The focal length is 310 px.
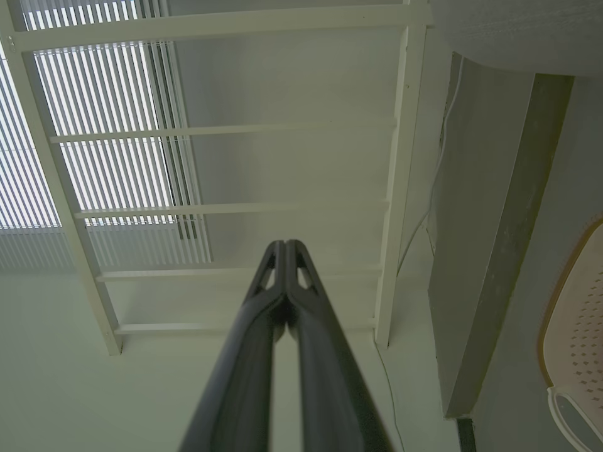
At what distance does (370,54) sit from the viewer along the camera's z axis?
87.1cm

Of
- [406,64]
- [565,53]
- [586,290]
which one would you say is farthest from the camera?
[406,64]

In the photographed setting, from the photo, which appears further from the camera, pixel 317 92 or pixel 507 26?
pixel 317 92

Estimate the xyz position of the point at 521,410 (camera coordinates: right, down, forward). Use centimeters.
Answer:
(49.7, 41.6, 71.1)

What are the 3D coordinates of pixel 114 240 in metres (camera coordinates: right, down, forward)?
(-0.637, 0.052, 1.012)

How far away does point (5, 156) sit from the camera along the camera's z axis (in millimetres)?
980

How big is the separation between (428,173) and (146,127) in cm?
84.9

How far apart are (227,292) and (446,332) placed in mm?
698

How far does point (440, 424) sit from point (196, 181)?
0.996m

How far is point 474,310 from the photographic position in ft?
2.491

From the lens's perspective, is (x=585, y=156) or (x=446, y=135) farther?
(x=446, y=135)

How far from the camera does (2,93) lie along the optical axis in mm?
893

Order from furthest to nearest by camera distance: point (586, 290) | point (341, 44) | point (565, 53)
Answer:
point (341, 44)
point (586, 290)
point (565, 53)

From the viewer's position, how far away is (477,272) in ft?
2.442

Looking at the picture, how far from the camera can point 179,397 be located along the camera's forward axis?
0.962 meters

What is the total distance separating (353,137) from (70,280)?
1177 mm

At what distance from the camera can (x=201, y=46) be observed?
2.767ft

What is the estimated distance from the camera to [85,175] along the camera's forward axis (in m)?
0.872

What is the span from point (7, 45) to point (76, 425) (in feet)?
3.555

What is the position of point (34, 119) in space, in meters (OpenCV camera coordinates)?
(-0.604, -0.242, 0.645)

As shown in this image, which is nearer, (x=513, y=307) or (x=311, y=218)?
(x=513, y=307)

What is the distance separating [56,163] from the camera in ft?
2.313

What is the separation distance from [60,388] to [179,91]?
1042 mm
